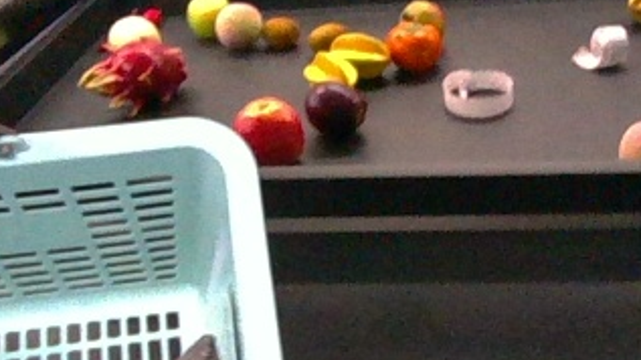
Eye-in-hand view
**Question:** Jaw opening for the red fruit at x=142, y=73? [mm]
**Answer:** 94

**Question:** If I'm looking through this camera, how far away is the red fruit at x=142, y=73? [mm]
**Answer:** 1179

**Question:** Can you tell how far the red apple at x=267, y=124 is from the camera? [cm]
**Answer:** 101.5

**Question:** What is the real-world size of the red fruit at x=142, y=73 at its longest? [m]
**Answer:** 0.133

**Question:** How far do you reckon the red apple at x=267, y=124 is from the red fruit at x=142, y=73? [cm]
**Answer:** 27.6

